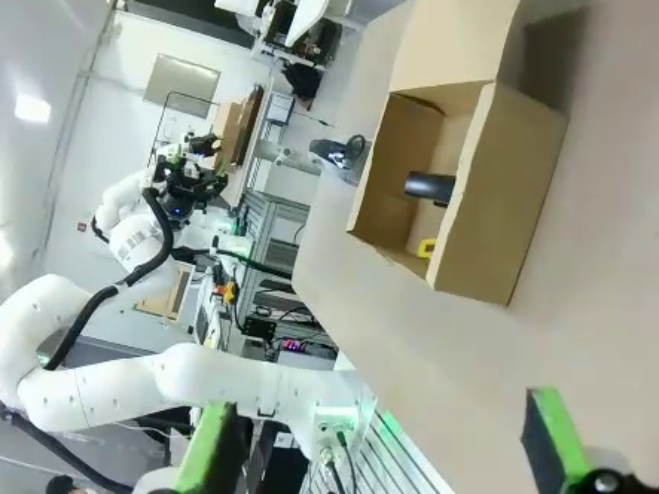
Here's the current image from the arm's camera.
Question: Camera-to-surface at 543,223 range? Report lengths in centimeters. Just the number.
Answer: 44.4

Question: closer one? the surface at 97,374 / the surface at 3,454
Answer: surface at 97,374

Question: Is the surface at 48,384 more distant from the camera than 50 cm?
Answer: Yes

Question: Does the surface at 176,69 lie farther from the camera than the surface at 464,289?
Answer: Yes

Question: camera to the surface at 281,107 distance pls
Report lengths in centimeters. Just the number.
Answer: 559.0

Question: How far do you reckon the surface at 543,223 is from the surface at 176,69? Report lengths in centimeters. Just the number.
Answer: 615.3

